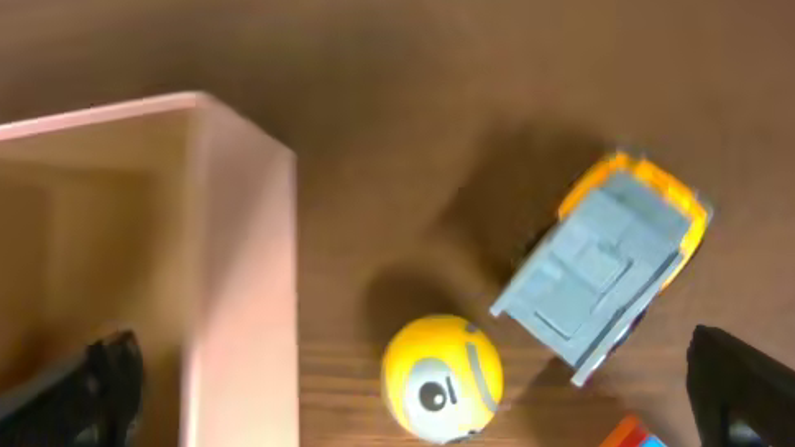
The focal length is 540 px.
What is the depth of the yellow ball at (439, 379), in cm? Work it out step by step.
True size ≈ 5.4 cm
Edge pixels: (383, 379), (501, 379)
Size in the image = 501 - 383 = 118 px
Depth = focal length × true size / size in the image = 540 × 5.4 / 118 = 24.7 cm
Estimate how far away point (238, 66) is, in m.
0.369
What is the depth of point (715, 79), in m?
0.291
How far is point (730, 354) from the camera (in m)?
0.083
